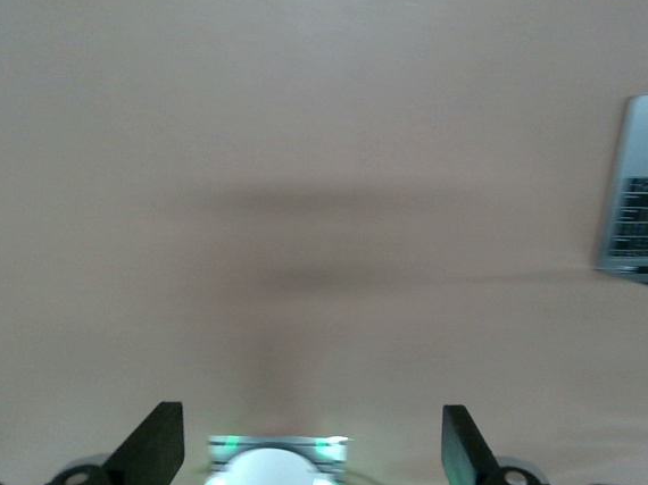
Operator: Guess how far the point at (215, 451) is from the lens. Measure in cm. Round it.
Robot: 65 cm
Operator: I want to know how far the point at (578, 478) is from the camera. Measure in cm. Round it.
Robot: 66 cm
Operator: For this image, is the camera closer to the point at (201, 38) or not, when compared with the point at (403, 328)?
Robot: yes
Operator: closer one? the point at (93, 352) / the point at (584, 94)
Robot: the point at (584, 94)
